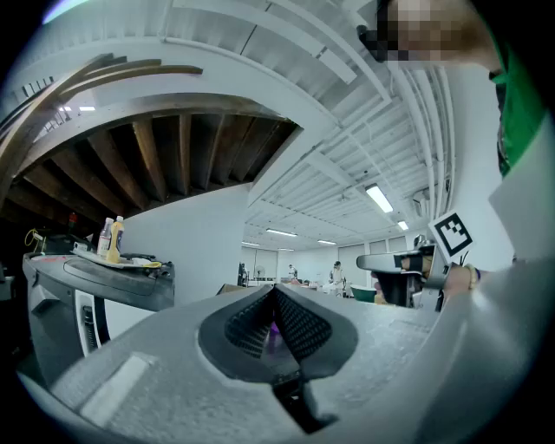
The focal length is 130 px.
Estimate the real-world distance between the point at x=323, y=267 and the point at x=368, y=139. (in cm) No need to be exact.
Around 549 centimeters
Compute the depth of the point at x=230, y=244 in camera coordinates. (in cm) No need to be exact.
Around 177 centimeters
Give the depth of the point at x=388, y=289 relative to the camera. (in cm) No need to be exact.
Around 17 centimeters
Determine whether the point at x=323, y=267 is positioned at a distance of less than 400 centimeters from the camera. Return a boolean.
False
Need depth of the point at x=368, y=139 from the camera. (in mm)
Around 1299 millimeters
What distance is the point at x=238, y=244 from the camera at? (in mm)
Around 1854 millimeters
